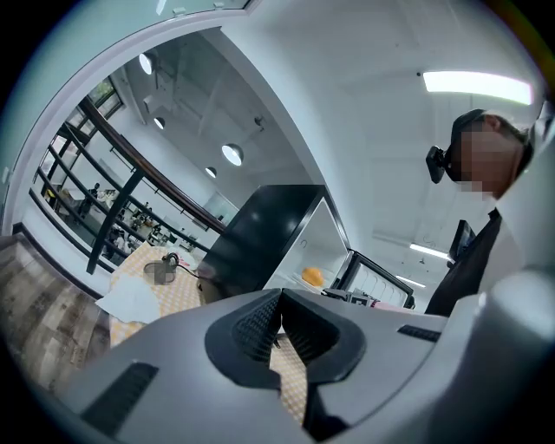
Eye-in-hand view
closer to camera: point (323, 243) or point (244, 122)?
point (323, 243)

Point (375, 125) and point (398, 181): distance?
1.30 metres

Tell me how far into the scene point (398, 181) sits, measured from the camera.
2.15 metres

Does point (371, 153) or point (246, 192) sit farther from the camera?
point (246, 192)

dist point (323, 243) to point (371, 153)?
2.66 metres

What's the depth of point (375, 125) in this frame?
1.63 metres

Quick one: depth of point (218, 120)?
2.81 metres

